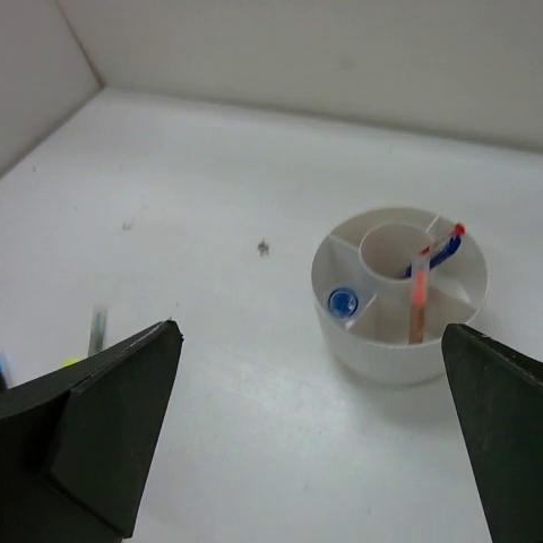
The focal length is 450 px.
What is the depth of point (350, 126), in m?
0.66
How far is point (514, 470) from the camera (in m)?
0.10
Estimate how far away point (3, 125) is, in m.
0.71
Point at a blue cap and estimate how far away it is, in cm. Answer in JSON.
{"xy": [343, 299], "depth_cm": 34.0}
